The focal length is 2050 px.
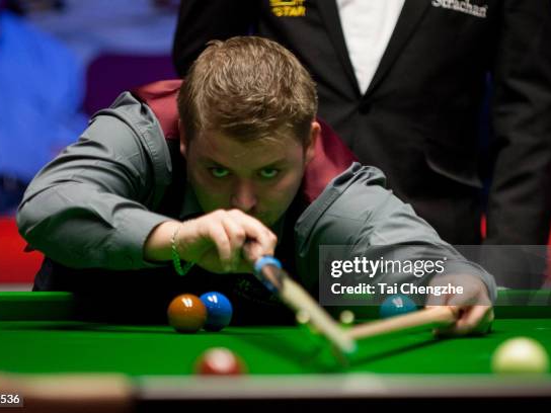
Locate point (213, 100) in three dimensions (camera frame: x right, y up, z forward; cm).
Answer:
(-14, 24, 467)

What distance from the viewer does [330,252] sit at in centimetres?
514

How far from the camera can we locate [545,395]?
96.6 inches

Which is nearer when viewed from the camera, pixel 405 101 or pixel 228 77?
pixel 228 77

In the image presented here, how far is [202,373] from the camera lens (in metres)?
2.93

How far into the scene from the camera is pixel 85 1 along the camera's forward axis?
11291 millimetres

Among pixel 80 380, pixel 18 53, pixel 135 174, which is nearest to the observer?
pixel 80 380

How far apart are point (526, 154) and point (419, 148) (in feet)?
1.15

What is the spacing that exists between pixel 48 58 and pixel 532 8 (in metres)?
4.93

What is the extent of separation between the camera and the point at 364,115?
637 centimetres

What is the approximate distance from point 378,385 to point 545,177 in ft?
13.4

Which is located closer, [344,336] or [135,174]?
[344,336]

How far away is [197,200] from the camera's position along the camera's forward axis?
5.13 m

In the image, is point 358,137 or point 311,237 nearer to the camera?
point 311,237

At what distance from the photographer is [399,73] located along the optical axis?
251 inches

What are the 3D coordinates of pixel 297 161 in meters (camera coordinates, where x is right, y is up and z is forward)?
(0.05, 0.10, 4.73)

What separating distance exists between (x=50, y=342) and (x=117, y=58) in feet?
23.2

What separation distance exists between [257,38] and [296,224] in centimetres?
48

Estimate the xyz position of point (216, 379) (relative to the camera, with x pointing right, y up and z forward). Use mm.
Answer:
(-74, -217, 2580)

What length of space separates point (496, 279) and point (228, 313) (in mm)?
1748

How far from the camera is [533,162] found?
6.45 metres

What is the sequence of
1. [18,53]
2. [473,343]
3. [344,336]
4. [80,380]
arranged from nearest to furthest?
1. [80,380]
2. [344,336]
3. [473,343]
4. [18,53]

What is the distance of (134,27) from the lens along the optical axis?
11066 mm
